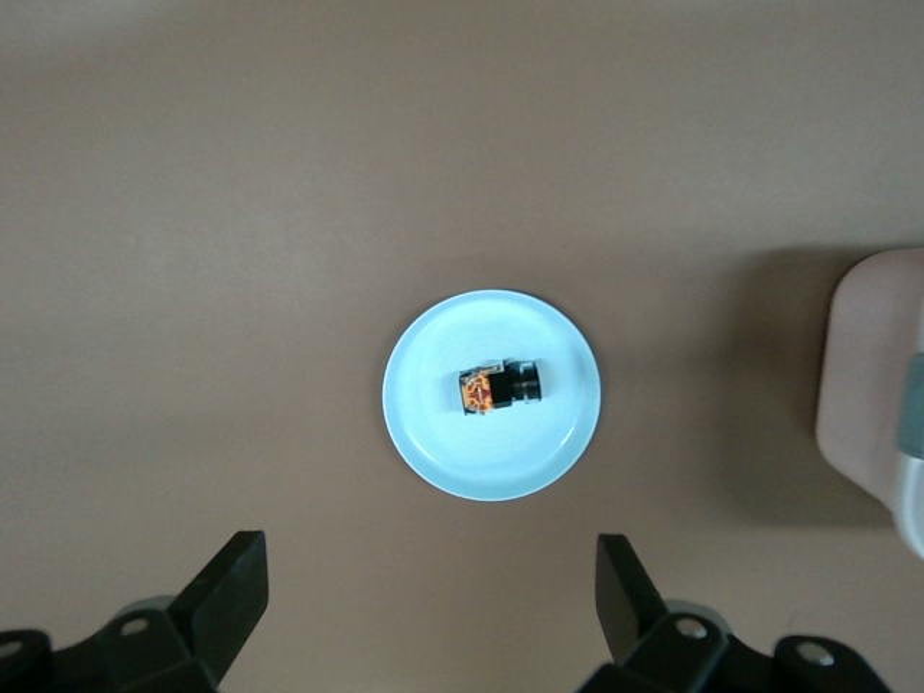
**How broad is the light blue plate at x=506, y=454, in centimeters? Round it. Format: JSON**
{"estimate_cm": 19}

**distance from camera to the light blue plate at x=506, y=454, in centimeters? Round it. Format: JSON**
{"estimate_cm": 50}

